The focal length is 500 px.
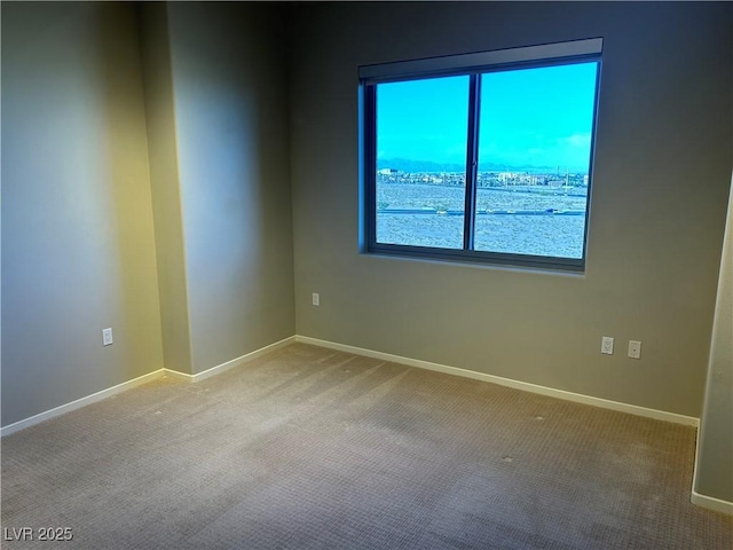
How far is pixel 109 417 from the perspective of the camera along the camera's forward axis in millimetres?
2883

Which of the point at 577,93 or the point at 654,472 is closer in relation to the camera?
the point at 654,472

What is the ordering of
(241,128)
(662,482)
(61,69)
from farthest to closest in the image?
(241,128) > (61,69) > (662,482)

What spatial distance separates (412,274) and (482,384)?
0.91 meters

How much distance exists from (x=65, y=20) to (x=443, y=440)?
10.1ft

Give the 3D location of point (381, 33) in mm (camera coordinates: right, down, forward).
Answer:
(107, -1666, 3436)

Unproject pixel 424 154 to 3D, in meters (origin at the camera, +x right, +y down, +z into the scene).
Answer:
(0.41, -0.87, 3.56)

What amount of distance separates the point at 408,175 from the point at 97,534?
111 inches

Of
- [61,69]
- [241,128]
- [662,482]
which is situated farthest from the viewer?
[241,128]

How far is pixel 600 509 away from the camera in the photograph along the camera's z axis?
210 centimetres

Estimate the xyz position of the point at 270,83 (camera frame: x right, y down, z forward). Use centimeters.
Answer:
(-72, -145, 375)

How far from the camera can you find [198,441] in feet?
8.62

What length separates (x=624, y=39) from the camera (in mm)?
2703

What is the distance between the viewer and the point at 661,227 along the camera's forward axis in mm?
2742

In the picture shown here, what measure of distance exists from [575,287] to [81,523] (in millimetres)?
2792

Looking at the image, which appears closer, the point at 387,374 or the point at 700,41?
the point at 700,41

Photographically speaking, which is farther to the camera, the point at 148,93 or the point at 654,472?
the point at 148,93

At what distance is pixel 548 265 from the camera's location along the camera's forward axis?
320 cm

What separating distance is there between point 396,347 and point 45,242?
238 centimetres

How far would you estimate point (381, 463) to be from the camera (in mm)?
2443

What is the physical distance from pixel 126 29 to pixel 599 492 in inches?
143

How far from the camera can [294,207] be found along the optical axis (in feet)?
13.4

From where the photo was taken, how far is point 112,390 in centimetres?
319
